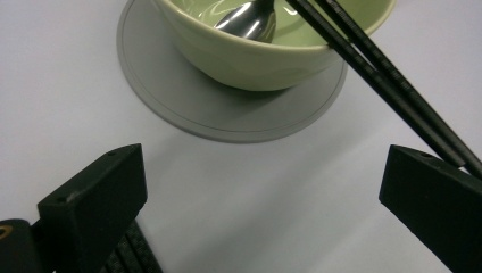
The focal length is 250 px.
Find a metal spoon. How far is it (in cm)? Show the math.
Location: (248, 22)
Opposite edges: (229, 13), (276, 22)
Apparent size = sqrt((276 - 229)^2 + (22 - 13)^2) = 48 px
Physical size: about 2.8 cm
Depth = focal length * physical size / apparent size = 250 * 2.8 / 48 = 14.6 cm
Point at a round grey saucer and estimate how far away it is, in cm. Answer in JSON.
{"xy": [226, 114], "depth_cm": 15.1}
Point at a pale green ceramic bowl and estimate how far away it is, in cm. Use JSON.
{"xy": [251, 65], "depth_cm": 10.4}
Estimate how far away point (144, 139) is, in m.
0.143
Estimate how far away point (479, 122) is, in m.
0.183
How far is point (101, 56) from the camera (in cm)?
15.9
